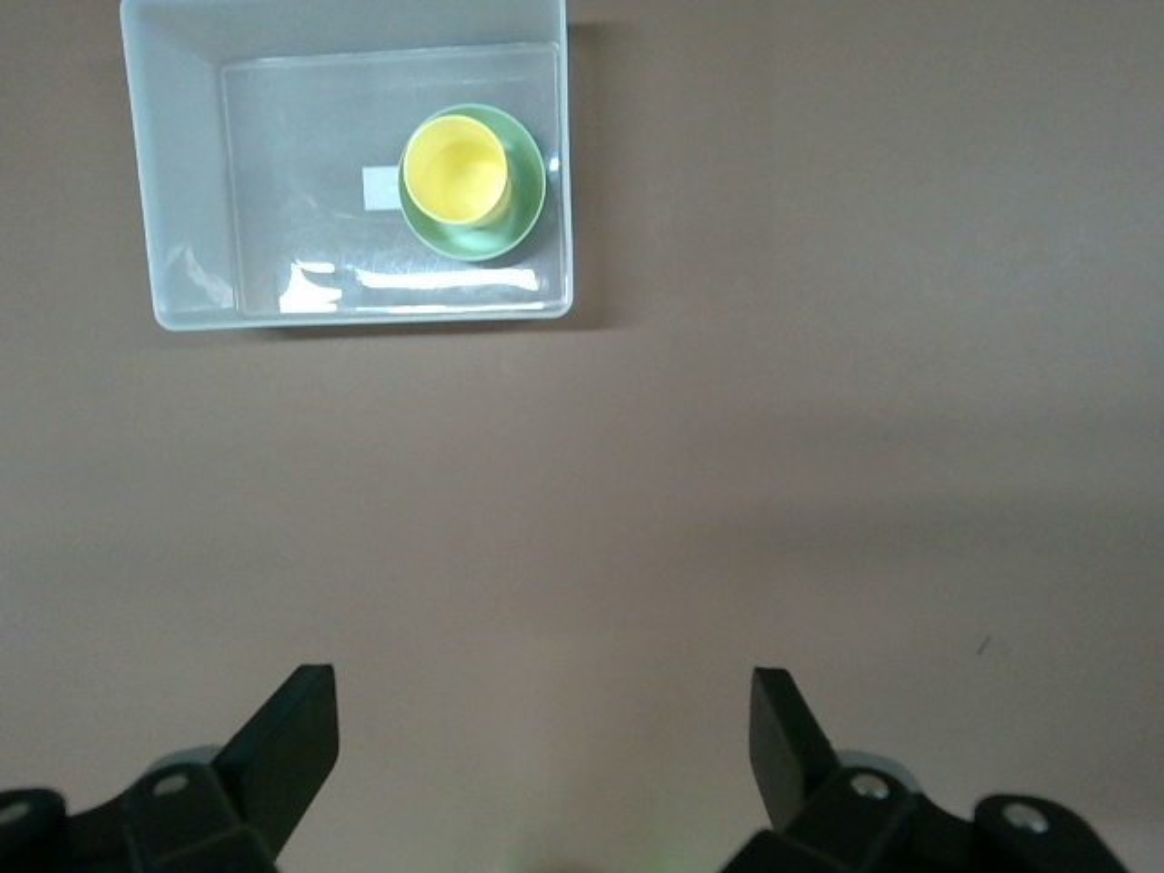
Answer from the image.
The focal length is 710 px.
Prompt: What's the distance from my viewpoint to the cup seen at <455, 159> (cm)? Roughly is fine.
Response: roughly 51 cm

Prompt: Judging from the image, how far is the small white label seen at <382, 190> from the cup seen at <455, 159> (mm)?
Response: roughly 122 mm

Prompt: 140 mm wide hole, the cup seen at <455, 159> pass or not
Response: yes

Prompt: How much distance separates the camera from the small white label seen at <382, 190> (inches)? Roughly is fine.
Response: roughly 24 in

